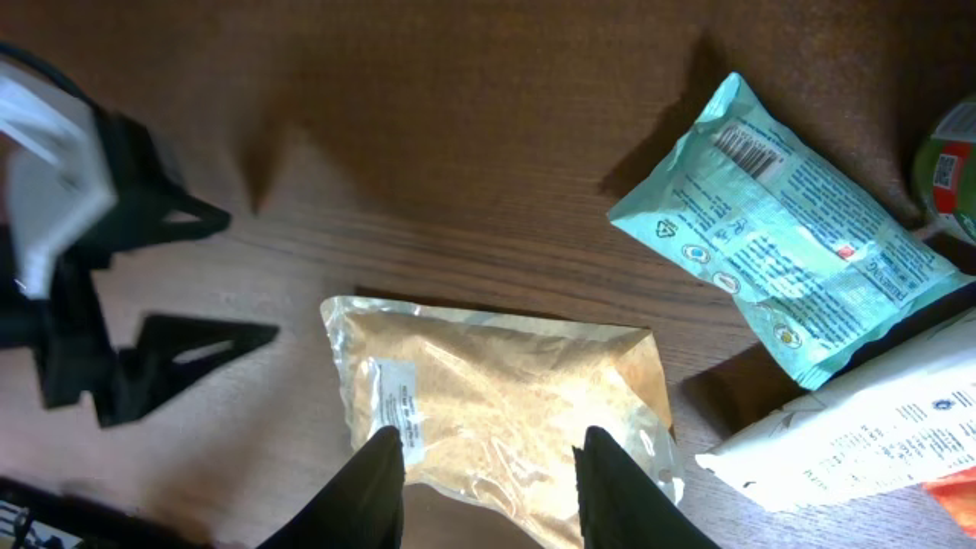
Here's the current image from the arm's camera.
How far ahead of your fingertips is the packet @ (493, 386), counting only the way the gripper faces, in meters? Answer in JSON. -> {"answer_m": 0.17}
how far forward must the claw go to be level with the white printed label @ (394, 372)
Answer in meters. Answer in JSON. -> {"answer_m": 0.19}
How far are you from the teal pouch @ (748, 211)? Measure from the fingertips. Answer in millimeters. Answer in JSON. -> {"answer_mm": 165}
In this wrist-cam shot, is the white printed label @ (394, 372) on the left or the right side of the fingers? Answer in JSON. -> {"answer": "left"}
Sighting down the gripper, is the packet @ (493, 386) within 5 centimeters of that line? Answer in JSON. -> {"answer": false}
